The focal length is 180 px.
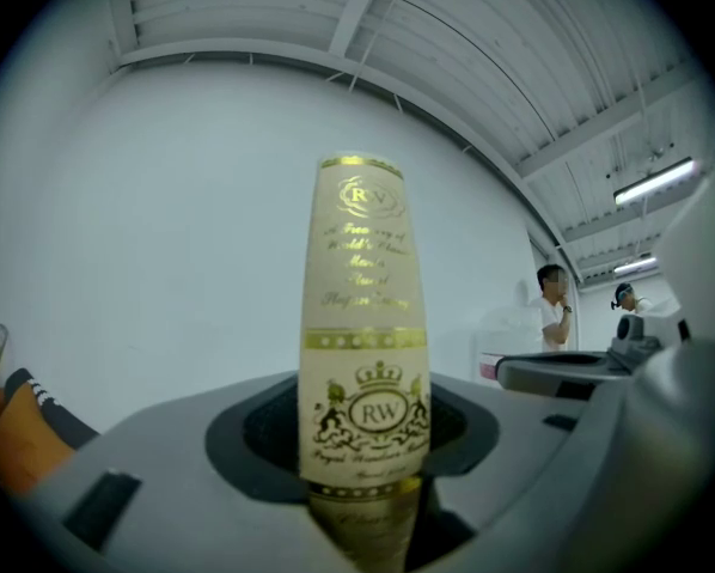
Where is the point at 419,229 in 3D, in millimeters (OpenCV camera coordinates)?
(265, -247, 733)

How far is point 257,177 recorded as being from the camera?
525 mm

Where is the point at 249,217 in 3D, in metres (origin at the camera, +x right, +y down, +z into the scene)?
(-0.341, -0.217, 0.496)

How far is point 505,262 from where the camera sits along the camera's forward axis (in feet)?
3.211

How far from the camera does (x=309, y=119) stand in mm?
651

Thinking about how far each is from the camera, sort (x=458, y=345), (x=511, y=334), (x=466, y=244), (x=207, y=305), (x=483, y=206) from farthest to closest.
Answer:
(x=483, y=206)
(x=466, y=244)
(x=458, y=345)
(x=511, y=334)
(x=207, y=305)

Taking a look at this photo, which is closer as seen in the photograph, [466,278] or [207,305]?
[207,305]

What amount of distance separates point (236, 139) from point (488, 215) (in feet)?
4.779

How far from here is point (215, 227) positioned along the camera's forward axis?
1.481ft

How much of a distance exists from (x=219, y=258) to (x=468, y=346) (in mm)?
972

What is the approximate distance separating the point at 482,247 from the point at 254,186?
113.2 centimetres

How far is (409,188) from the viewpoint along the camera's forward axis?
30.27 inches

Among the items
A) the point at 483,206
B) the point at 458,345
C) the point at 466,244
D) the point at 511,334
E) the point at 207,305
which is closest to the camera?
the point at 207,305

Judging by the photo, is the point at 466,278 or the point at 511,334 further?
the point at 466,278

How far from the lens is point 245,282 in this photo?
462 millimetres

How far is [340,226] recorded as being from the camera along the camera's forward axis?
86 millimetres

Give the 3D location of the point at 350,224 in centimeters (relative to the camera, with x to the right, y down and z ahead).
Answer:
(-0.3, -3.1, 8.7)

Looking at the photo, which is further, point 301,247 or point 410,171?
point 410,171

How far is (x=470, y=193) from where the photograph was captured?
979 mm

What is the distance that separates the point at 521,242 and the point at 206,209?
2019 millimetres

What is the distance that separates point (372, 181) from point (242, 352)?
510mm

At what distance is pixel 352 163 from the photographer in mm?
97

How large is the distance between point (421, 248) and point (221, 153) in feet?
2.861
